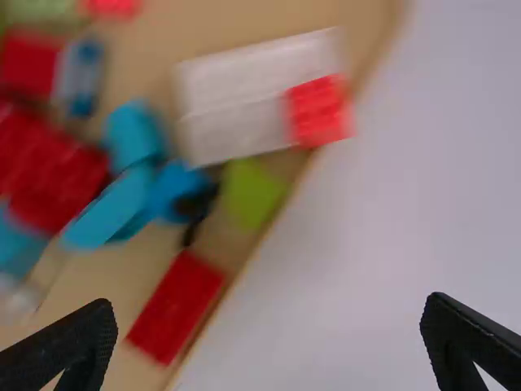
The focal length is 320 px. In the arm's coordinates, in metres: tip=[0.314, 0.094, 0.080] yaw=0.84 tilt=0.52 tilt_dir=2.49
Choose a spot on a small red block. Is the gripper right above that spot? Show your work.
Small red block: at (317, 112)
Where the gripper would land: (277, 262)
Offset right in the picture ≈ 0.024 m
Offset up in the picture ≈ 0.087 m
Picture right, in the arm's axes = (cos(yaw), sin(yaw)) = (cos(0.84), sin(0.84)) = (0.667, 0.745)
Picture up, in the arm's axes = (-sin(yaw), cos(yaw)) = (-0.745, 0.667)
Move = offset right × picture right + offset up × picture up = 0.024 × (0.667, 0.745) + 0.087 × (-0.745, 0.667) = (-0.049, 0.076) m
New position = tip + move = (0.314, 0.094) + (-0.049, 0.076) = (0.265, 0.170) m
Distance to move = √((-0.049)² + 0.076²) = 0.090 m
Lined up (within 0.02 m)? 0.090 ≥ 0.02, so no
